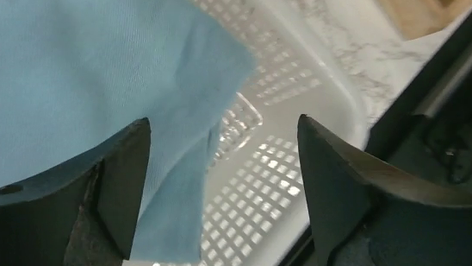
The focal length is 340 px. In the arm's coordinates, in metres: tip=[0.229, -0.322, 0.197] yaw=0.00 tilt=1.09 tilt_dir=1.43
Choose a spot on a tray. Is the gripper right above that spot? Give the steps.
Tray: at (308, 91)
Going straight down, the gripper lands at: (194, 134)
Offset right in the picture ~ 0.090 m
Offset up in the picture ~ 0.034 m
Picture right, in the arm's axes = (cos(yaw), sin(yaw)) = (cos(0.00), sin(0.00)) = (1.000, 0.000)
Picture up, in the arm's axes = (-sin(yaw), cos(yaw)) = (0.000, 1.000)
Move = offset right * picture right + offset up * picture up = 0.090 * (1.000, 0.000) + 0.034 * (0.000, 1.000) = (0.090, 0.034) m
New position = tip + move = (0.229, -0.322) + (0.090, 0.034) = (0.319, -0.288) m
Distance to move = sqrt(0.090**2 + 0.034**2) = 0.096 m
Lined up (within 0.02 m)? 0.096 >= 0.02, so no
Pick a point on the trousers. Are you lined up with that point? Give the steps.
Trousers: at (59, 66)
Going straight down, the gripper lands at: (194, 134)
Offset right in the picture ~ -0.083 m
Offset up in the picture ~ 0.037 m
Picture right, in the arm's axes = (cos(yaw), sin(yaw)) = (cos(0.00), sin(0.00)) = (1.000, 0.000)
Picture up, in the arm's axes = (-sin(yaw), cos(yaw)) = (0.000, 1.000)
Move = offset right * picture right + offset up * picture up = -0.083 * (1.000, 0.000) + 0.037 * (0.000, 1.000) = (-0.083, 0.037) m
New position = tip + move = (0.229, -0.322) + (-0.083, 0.037) = (0.146, -0.285) m
Distance to move = sqrt((-0.083)**2 + 0.037**2) = 0.091 m
Lined up (within 0.02 m)? 0.091 >= 0.02, so no
